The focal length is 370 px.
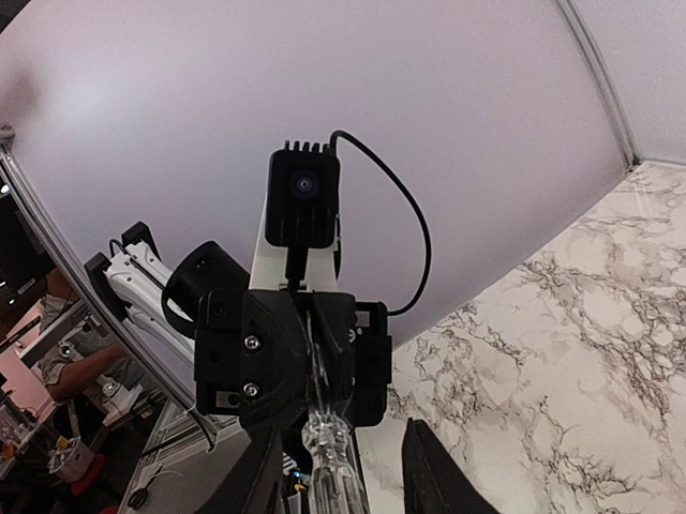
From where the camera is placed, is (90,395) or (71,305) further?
(90,395)

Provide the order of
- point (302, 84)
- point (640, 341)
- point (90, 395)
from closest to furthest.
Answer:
point (640, 341)
point (302, 84)
point (90, 395)

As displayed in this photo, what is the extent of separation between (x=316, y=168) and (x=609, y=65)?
27.79 inches

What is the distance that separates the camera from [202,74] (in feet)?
1.65

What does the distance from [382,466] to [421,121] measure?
19.63 inches

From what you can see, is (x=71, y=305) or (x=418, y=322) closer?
(x=418, y=322)

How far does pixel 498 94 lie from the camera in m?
0.55

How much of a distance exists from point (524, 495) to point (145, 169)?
65.6 centimetres

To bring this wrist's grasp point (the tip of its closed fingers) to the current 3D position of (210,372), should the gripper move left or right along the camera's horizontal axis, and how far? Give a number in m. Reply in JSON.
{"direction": "left", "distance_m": 0.066}

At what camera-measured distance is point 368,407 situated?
0.578ft

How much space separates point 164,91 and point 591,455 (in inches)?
28.03

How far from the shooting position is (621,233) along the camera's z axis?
437 mm

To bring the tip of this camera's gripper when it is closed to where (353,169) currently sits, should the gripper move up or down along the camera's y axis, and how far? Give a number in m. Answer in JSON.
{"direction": "up", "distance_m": 0.183}

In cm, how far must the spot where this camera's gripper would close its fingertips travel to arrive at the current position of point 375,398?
9.0

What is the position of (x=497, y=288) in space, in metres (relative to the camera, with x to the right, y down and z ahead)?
(0.255, 0.053, 0.539)

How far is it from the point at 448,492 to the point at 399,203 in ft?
1.80

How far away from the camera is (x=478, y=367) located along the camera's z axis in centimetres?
43.0

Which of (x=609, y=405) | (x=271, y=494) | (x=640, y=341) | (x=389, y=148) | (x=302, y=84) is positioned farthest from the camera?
(x=389, y=148)

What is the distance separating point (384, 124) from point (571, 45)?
0.43m

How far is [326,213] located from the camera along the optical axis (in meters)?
0.19

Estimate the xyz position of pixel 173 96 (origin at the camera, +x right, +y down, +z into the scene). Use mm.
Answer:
(-255, -248, 508)

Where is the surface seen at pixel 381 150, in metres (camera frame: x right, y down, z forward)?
(0.072, -0.163, 0.562)

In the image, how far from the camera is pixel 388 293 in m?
0.62

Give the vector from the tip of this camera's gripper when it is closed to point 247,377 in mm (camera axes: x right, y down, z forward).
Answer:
(-41, 3, 61)

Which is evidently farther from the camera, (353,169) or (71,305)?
(71,305)

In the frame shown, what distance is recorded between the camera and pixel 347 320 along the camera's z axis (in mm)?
151

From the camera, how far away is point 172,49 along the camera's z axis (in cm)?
48.6
